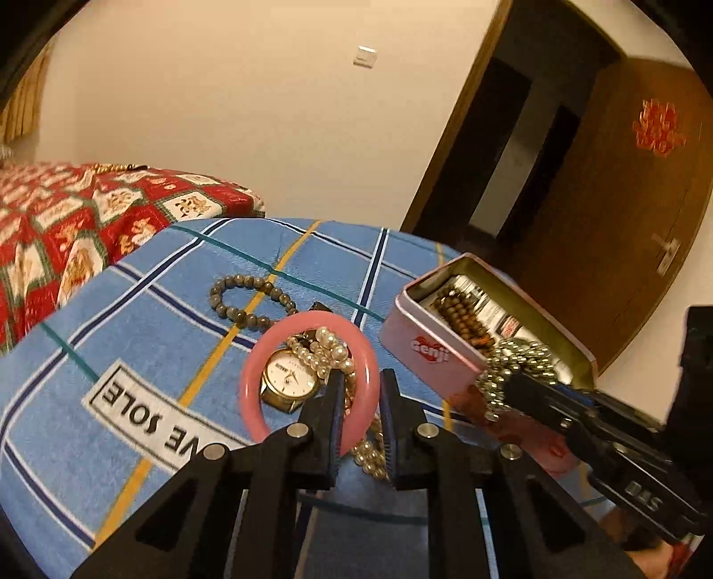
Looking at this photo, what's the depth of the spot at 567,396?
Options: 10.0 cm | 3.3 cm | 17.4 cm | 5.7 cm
10.0 cm
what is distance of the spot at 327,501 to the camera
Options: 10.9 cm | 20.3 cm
10.9 cm
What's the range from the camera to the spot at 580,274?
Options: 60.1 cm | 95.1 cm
95.1 cm
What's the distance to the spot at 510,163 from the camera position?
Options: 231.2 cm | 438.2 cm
231.2 cm
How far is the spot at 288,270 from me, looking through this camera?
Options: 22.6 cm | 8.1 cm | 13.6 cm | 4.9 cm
22.6 cm
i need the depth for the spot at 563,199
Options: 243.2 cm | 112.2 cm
112.2 cm
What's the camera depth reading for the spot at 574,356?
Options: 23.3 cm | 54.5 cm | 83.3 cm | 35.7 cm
23.3 cm
